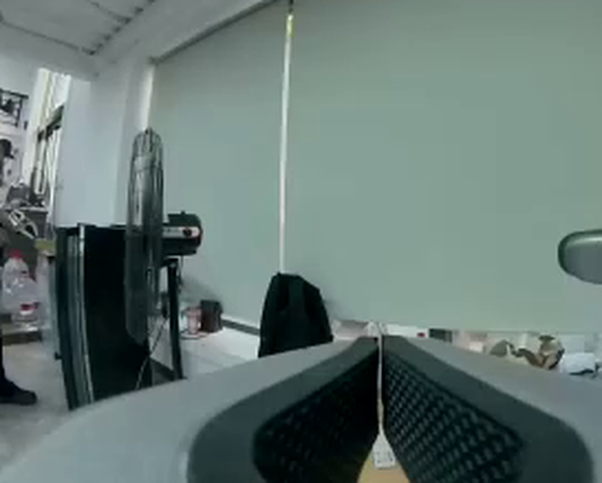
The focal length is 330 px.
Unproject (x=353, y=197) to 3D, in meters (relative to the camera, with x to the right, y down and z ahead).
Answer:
(0.257, -0.215, 1.622)

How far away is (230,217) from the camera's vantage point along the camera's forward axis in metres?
2.225

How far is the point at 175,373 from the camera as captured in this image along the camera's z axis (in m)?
1.381

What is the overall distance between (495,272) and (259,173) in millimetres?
1440

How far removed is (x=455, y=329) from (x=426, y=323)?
13.2 cm

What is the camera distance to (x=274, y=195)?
1961mm

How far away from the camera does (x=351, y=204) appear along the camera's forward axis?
163.3cm

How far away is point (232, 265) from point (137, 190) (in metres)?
1.050

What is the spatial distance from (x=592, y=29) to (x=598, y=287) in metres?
1.103

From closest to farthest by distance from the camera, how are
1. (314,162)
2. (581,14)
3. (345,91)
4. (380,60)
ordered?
(581,14), (380,60), (345,91), (314,162)

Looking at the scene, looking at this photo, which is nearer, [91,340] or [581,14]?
[581,14]

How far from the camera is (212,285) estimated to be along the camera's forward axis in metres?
2.378

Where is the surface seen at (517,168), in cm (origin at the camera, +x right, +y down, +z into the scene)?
(87.2, -27.5, 113.9)

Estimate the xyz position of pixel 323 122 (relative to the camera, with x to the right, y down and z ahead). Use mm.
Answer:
(103, -638, 1719)

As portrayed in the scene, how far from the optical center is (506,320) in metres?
1.210

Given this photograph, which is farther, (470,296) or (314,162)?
(314,162)

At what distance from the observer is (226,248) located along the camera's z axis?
7.419 feet

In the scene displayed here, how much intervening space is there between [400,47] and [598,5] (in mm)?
977

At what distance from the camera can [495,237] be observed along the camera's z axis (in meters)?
1.219

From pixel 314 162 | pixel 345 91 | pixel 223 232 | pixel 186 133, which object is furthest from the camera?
pixel 186 133

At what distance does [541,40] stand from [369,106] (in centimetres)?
88.3

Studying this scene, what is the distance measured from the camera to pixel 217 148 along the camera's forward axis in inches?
90.68

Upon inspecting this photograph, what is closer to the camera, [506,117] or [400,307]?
[506,117]
